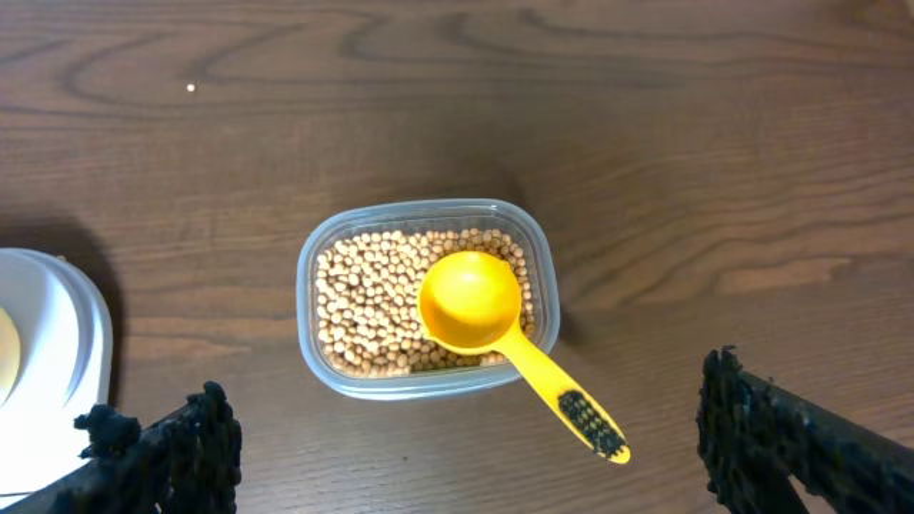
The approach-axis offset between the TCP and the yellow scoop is 185 millimeters.
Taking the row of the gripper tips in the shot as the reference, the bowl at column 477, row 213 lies above it.
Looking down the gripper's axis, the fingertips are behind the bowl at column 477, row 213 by 218 millimeters.
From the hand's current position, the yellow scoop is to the right.
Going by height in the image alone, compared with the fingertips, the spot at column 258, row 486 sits lower.
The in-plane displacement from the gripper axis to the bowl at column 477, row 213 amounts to 15 millimeters right and 31 millimeters down.
